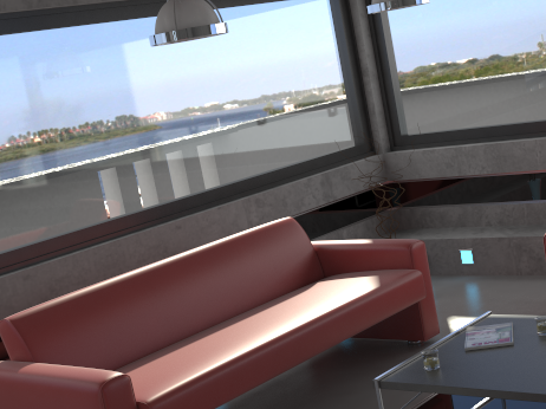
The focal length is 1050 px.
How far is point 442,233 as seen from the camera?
842 centimetres

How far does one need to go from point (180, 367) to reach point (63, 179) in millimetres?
1984

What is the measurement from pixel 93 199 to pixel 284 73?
83.0 inches

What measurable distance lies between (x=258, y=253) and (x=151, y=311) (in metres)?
0.94

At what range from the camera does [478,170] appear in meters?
8.29

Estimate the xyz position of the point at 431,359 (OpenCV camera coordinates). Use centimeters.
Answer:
(72, 70, 468)

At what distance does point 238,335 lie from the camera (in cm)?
559

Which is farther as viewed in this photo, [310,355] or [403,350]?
[403,350]

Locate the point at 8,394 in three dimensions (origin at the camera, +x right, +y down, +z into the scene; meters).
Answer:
(-1.28, 0.92, 5.14)

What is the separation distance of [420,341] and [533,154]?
7.15ft

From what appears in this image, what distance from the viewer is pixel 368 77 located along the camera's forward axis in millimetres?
8813

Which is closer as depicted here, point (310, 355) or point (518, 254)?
point (310, 355)

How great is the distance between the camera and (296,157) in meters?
8.30

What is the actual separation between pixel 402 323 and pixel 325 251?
710 mm

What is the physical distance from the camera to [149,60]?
726 centimetres

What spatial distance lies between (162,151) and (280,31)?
5.23 feet

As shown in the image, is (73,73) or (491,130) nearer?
(73,73)

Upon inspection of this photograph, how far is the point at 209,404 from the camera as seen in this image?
5010mm

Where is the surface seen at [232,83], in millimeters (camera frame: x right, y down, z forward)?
(-299, -896, 7826)

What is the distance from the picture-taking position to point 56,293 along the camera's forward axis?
6443 millimetres

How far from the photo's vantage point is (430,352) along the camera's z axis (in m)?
4.75

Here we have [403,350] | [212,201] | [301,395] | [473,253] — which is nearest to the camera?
[301,395]

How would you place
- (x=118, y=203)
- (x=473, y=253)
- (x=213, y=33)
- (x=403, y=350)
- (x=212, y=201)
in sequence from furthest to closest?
(x=473, y=253) → (x=212, y=201) → (x=118, y=203) → (x=403, y=350) → (x=213, y=33)
